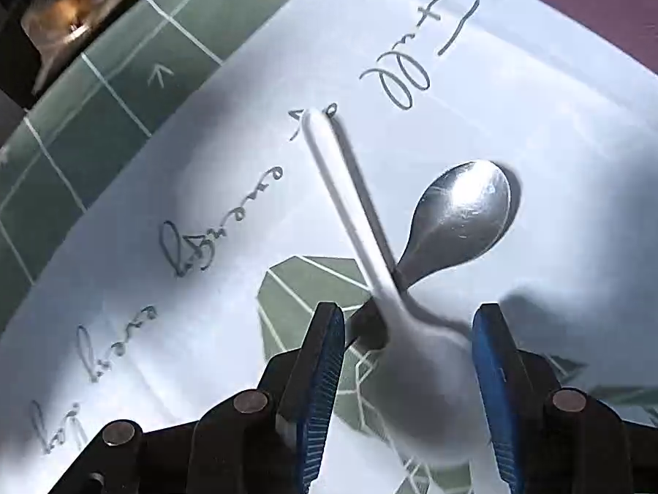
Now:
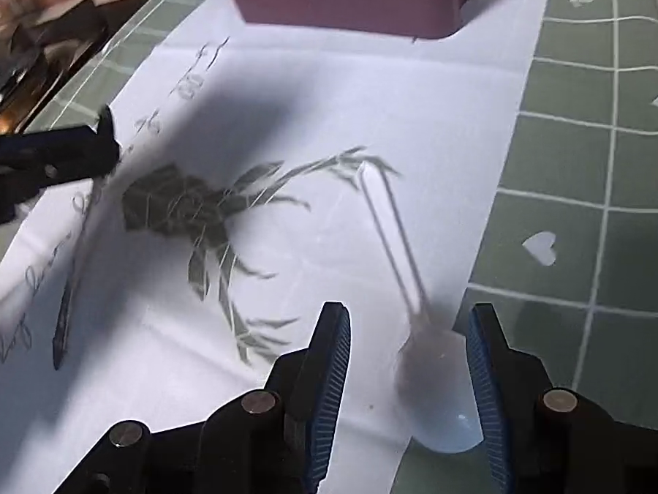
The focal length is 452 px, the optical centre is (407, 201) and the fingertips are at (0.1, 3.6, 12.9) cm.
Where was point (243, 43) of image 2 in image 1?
[505, 29]
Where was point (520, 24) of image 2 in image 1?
out of view
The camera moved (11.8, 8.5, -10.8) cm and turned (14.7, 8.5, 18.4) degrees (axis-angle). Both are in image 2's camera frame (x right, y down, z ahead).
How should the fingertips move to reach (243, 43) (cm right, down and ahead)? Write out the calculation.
Same point in image 1: (505, 29)
Lens distortion: too large to triangulate
Depth ≈ 30.4 cm
Right of the camera ≈ -12.2 cm
Down from the camera ≈ -11.6 cm
From the fingertips = (right, down, depth) - fingertips = (-12.2, -11.6, 30.4) - (0.1, 3.6, 12.9) = (-12.3, -15.2, 17.5) cm
Between the fingers? no
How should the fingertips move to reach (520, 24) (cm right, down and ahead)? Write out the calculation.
Same point in image 1: out of view, so can't triangulate
Depth ≈ 26.6 cm
Right of the camera ≈ 7.2 cm
Down from the camera ≈ -11.2 cm
From the fingertips = (right, down, depth) - fingertips = (7.2, -11.2, 26.6) - (0.1, 3.6, 12.9) = (7.1, -14.8, 13.7) cm
Between the fingers? no
